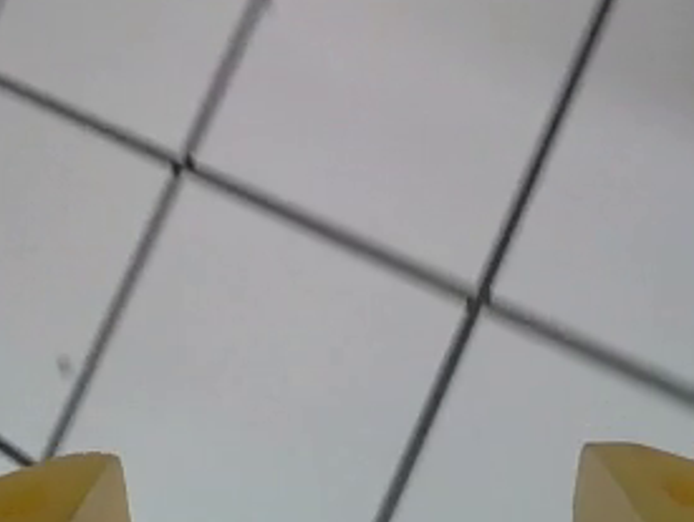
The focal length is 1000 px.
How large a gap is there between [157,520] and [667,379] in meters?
0.143

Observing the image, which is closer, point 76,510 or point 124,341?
point 76,510

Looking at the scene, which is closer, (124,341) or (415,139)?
(415,139)

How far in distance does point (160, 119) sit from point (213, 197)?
33 mm

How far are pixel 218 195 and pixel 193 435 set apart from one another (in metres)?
0.068

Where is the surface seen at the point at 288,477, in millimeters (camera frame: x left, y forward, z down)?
(16, 274, 57)

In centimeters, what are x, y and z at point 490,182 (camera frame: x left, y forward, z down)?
(-3.8, 26.4, -2.1)

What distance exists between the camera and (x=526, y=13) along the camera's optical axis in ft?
0.873

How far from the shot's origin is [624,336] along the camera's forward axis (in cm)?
24.7

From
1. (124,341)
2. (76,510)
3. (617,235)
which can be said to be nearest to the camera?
(76,510)

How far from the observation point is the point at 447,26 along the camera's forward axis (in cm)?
27.4

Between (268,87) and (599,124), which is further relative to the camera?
(268,87)

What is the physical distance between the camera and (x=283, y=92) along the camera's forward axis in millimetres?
290

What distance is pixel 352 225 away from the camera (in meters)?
0.277

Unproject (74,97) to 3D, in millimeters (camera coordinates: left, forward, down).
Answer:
(88, 318, -53)

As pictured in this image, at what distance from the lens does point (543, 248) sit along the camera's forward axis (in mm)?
257

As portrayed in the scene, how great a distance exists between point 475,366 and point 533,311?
0.067 ft

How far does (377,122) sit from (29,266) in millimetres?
122

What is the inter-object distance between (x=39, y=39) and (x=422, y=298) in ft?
0.528

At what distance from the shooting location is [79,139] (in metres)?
0.315

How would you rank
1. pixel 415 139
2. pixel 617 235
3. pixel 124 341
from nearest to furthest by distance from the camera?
pixel 617 235, pixel 415 139, pixel 124 341

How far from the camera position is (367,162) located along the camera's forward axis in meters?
0.278

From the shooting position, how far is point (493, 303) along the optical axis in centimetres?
26.0
